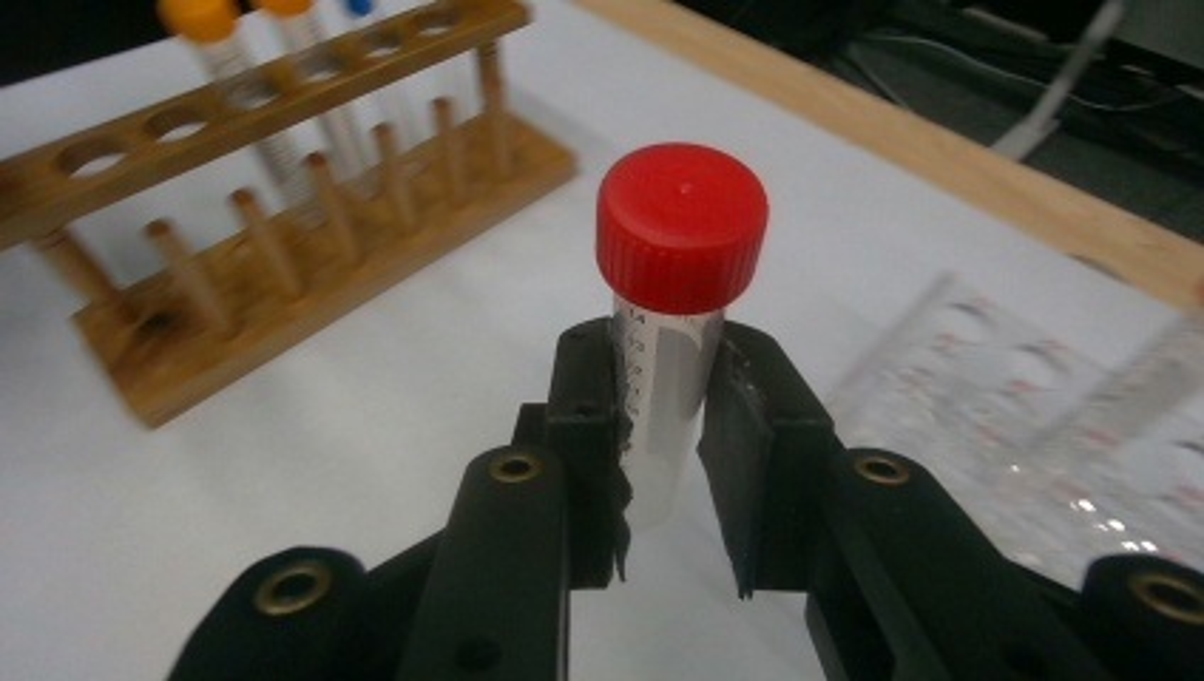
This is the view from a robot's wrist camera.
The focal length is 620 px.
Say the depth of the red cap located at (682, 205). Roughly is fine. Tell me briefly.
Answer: In this image, the depth of the red cap located at (682, 205) is roughly 6 centimetres.
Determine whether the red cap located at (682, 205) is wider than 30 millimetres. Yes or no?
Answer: no
